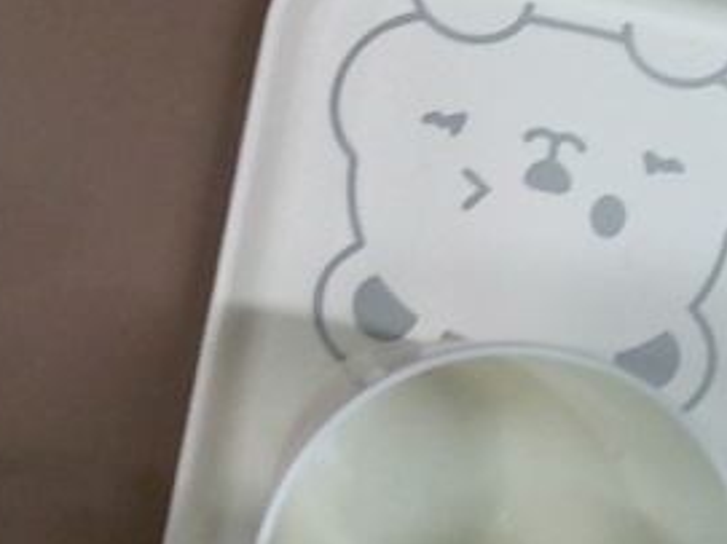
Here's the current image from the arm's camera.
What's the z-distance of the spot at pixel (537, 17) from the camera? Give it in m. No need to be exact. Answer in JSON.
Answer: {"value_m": 0.24}
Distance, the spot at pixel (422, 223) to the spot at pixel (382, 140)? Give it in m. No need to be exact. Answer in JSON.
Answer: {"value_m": 0.02}
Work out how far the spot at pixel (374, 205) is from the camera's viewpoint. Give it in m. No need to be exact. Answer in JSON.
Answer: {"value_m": 0.24}
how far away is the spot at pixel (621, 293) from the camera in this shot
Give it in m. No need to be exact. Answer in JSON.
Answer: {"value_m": 0.25}
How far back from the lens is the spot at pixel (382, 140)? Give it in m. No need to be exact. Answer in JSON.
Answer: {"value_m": 0.24}
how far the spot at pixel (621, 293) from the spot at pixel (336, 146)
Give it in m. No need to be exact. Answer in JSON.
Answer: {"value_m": 0.07}
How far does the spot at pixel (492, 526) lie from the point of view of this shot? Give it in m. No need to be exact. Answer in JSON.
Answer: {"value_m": 0.24}
